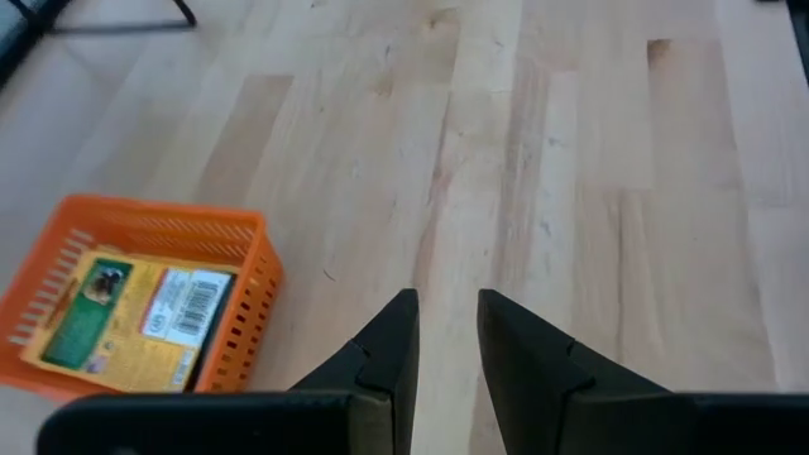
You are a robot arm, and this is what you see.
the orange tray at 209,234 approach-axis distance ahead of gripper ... 5 in
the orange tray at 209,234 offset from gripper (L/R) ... left 5 in
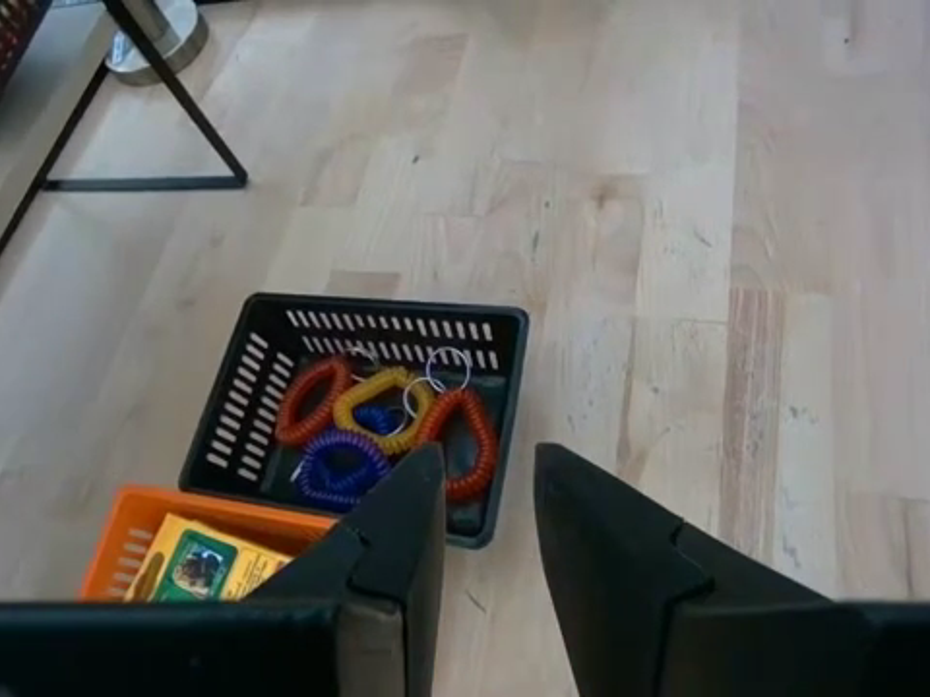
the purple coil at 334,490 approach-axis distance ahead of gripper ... 7 in
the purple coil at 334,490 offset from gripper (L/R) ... left 2 in
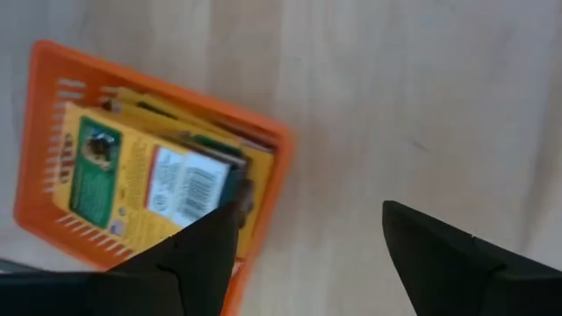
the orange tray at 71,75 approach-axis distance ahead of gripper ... 3 in
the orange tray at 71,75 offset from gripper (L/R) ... left 5 in
